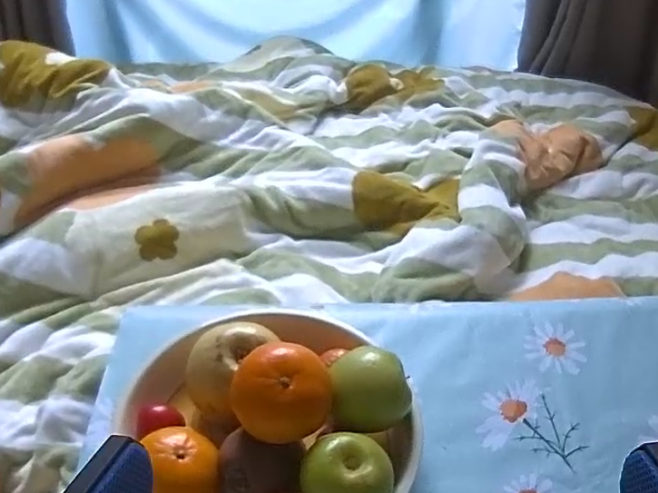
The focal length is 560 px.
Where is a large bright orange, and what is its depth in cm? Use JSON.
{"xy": [279, 389], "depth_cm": 29.6}
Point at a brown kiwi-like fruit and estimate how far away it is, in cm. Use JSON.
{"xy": [256, 463], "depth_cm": 29.8}
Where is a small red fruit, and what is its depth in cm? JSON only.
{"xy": [159, 419], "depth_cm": 33.6}
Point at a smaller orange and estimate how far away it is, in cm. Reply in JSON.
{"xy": [180, 471], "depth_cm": 28.7}
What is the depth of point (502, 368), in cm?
42.7
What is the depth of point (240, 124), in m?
0.966
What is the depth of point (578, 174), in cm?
100.1
